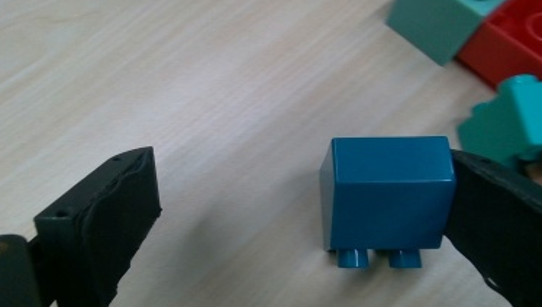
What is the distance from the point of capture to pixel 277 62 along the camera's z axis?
0.133 m

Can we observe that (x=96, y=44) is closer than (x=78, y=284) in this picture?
No

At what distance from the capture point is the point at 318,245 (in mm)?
109

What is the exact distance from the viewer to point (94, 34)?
144mm

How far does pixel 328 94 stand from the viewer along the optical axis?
5.01 inches

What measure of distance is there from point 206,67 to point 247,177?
53mm

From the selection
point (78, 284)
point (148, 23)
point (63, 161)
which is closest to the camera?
point (78, 284)

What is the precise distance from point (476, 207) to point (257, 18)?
115 millimetres

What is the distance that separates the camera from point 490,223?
69mm

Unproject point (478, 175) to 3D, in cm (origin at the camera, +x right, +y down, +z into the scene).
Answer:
(4.7, 0.5, 7.1)

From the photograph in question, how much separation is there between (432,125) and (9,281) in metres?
0.130

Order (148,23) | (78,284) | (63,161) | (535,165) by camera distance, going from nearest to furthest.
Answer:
1. (78,284)
2. (535,165)
3. (63,161)
4. (148,23)

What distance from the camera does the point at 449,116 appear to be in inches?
4.79

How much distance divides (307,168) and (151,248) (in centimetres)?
6.3

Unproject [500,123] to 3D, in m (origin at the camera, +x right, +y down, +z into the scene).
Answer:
(0.071, -0.009, 0.097)

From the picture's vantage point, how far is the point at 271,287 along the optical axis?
105 mm

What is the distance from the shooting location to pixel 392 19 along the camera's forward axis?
133 mm

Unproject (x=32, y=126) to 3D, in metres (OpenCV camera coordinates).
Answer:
(-0.100, -0.011, 0.129)

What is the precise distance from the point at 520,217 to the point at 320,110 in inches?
2.98

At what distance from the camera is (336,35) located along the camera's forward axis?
0.137 m

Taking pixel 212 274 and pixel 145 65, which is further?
pixel 145 65

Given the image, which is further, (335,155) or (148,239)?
(148,239)

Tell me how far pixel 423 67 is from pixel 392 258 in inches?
3.11
